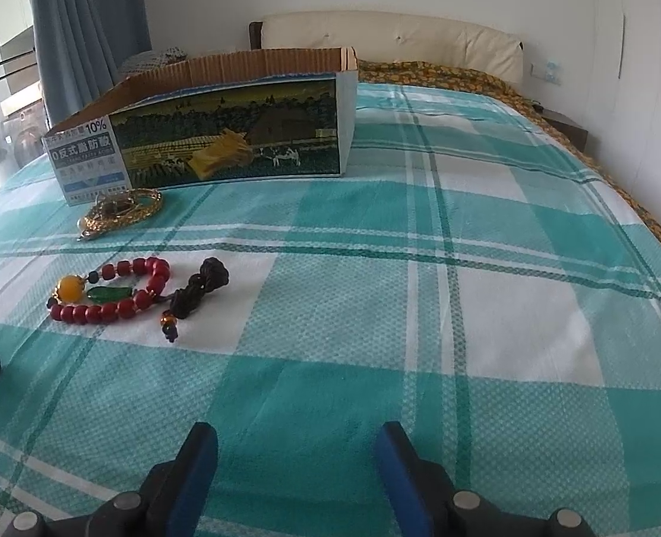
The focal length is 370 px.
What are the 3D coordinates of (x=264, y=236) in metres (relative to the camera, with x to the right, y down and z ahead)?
(-0.040, -0.020, 0.222)

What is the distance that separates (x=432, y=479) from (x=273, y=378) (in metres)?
0.079

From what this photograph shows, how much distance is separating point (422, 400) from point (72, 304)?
0.194 m

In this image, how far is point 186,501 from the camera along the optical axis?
0.070 meters

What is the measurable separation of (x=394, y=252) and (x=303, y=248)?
52 millimetres

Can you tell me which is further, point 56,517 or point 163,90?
point 163,90

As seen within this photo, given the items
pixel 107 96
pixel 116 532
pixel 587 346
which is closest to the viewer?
pixel 116 532

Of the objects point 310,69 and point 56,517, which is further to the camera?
point 310,69

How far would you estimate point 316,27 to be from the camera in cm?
192.6

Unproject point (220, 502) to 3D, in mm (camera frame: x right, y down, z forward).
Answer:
(-36, 76, 98)

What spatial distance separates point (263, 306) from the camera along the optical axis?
17.3 centimetres

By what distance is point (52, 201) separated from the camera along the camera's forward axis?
315 mm

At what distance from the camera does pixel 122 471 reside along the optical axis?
0.103 meters

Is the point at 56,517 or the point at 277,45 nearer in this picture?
the point at 56,517

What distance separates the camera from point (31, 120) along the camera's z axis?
1753mm

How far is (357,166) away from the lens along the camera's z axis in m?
0.307

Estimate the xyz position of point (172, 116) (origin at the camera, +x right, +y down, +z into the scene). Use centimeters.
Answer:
(-11.8, -12.4, 25.1)

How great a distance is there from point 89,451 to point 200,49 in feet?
9.058

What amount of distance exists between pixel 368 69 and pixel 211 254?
2.071m

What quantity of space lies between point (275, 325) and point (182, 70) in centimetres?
39.9

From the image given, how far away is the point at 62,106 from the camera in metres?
1.331

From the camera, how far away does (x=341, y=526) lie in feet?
0.305

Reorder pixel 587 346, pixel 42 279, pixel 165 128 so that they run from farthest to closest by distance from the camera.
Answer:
pixel 165 128, pixel 42 279, pixel 587 346
